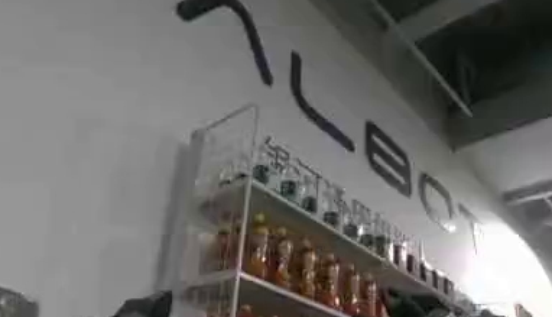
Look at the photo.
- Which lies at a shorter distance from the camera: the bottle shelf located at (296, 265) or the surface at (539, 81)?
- The bottle shelf located at (296, 265), I think.
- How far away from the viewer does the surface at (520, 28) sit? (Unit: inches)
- Approximately 105.8 in.
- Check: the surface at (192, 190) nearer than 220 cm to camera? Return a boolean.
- true
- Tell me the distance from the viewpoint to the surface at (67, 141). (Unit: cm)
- Roughly 99.6 cm from the viewpoint.
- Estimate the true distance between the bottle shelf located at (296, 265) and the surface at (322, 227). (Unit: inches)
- ~4.6 in
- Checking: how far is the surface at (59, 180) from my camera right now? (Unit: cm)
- 94.7 cm or so.
